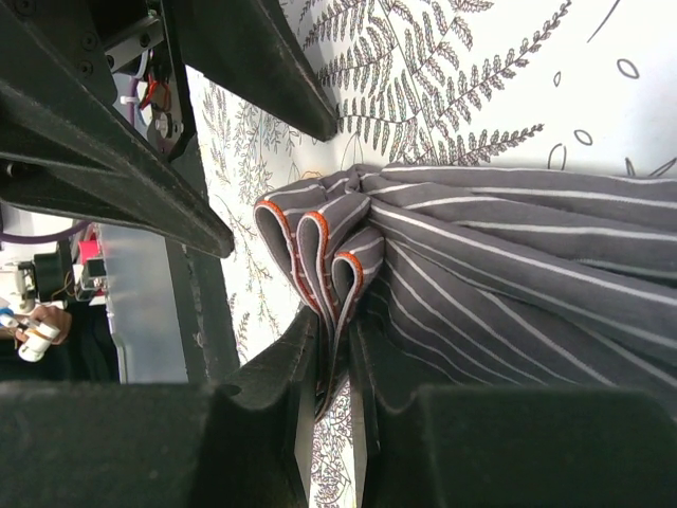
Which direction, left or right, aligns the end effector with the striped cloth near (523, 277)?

Right, that's it.

